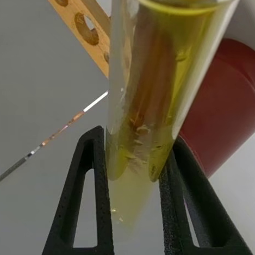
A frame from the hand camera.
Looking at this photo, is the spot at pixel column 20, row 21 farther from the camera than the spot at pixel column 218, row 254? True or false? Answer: True.
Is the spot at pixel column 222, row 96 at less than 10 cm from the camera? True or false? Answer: False.
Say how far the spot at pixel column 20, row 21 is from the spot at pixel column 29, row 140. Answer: 14.3 cm.
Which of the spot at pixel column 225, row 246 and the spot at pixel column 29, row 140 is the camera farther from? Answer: The spot at pixel column 29, row 140.
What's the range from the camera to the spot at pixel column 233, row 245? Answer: 8.1 cm.
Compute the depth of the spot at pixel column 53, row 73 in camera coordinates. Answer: 43.0 cm.
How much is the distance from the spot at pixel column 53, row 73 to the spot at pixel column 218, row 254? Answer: 38.1 cm.
